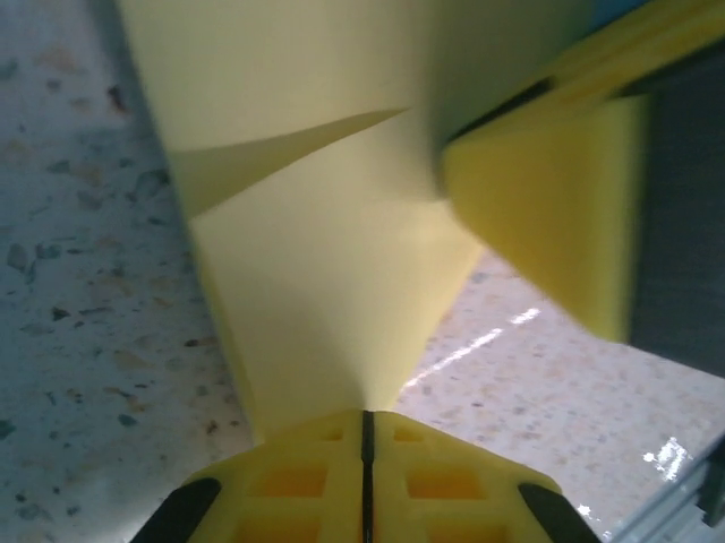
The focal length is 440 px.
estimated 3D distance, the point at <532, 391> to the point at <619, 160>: 10.4 cm
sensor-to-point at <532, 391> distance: 13.8 cm
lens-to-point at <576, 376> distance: 14.8 cm
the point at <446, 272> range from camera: 10.1 cm
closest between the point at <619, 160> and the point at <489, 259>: the point at <619, 160>
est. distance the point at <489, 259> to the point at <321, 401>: 5.2 cm
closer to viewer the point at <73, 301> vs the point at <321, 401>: the point at <73, 301>
